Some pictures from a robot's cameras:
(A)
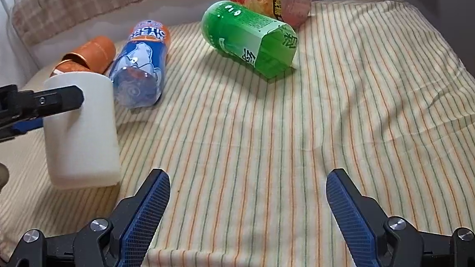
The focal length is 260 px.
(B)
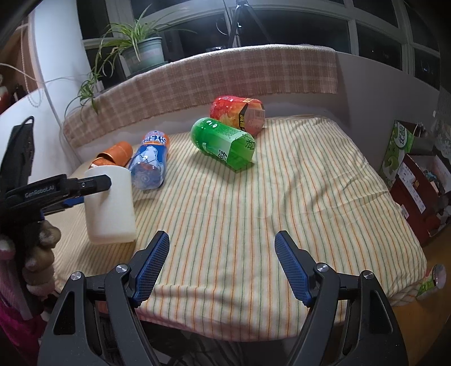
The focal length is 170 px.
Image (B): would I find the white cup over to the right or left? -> left
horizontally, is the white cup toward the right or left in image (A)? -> left
